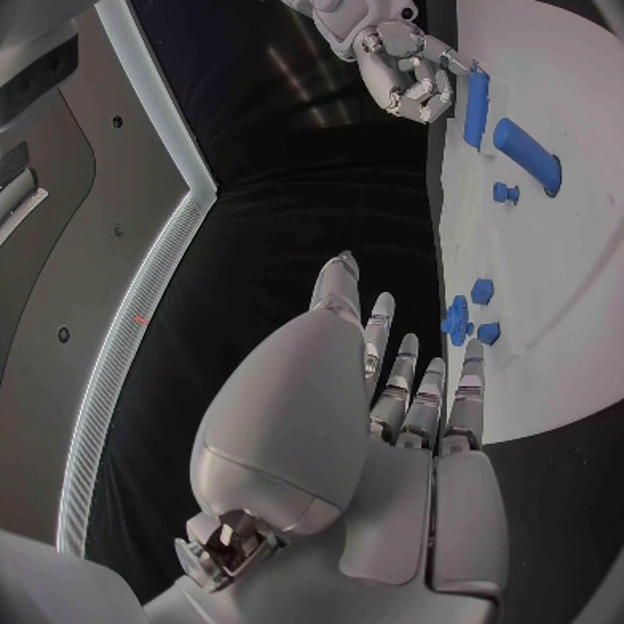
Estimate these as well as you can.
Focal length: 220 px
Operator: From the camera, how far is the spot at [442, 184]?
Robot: Approximately 13.2 in.
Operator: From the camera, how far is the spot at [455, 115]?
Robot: Approximately 9.7 in.
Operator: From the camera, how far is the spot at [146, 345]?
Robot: Approximately 49.3 in.
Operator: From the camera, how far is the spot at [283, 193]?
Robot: Approximately 52.7 in.
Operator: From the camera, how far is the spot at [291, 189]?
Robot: Approximately 52.4 in.
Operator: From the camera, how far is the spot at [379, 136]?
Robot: Approximately 38.8 in.
